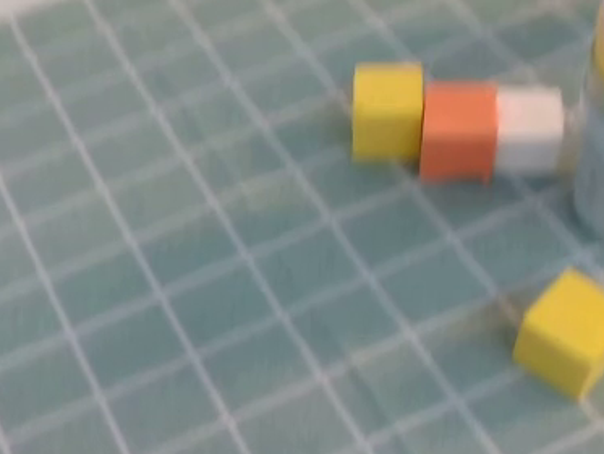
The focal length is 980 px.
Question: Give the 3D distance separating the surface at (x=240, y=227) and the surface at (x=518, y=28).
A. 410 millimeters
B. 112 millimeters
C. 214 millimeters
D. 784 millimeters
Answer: C

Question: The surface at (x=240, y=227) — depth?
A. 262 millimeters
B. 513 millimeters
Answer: B

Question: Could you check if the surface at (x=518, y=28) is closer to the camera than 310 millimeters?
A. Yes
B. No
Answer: B

